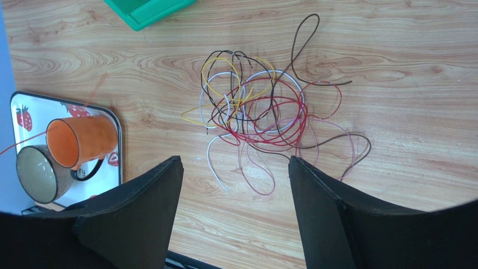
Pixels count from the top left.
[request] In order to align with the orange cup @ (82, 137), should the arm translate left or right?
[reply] Left
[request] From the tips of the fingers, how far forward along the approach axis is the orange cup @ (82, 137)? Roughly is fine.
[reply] Approximately 7 inches
